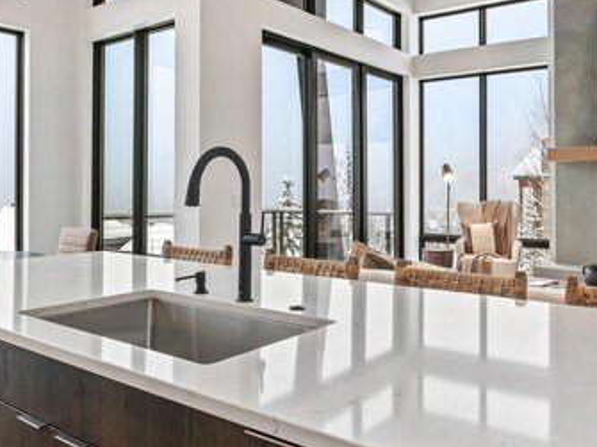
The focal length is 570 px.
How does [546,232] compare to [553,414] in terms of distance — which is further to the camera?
[546,232]

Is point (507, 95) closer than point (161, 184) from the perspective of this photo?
No

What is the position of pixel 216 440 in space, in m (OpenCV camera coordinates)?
(-0.12, 0.34, 0.92)

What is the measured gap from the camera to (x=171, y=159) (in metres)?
5.02

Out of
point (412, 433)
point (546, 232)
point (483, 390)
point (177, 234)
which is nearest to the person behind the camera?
point (412, 433)

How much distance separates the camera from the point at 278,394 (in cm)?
88

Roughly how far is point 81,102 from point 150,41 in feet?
3.72

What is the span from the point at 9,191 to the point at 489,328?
539cm

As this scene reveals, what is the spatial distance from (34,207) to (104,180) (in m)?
0.65

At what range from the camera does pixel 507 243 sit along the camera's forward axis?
5.96 meters

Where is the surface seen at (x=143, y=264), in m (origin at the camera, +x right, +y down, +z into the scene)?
(-0.62, 0.16, 2.40)

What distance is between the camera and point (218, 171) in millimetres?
4817

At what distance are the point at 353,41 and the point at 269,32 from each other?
1.34m

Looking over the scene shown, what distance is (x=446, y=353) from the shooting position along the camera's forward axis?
107 centimetres

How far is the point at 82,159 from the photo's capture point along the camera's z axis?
5.89m

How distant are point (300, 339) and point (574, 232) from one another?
5.25 metres

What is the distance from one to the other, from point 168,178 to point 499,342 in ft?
14.1

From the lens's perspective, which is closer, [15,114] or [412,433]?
[412,433]

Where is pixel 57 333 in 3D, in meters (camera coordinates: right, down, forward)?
(-0.51, 0.24, 1.29)

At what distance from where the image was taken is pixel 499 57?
6.47 m

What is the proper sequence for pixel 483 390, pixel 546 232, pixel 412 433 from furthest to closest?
pixel 546 232 → pixel 483 390 → pixel 412 433

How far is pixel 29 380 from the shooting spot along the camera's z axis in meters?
1.33

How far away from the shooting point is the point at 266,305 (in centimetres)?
156
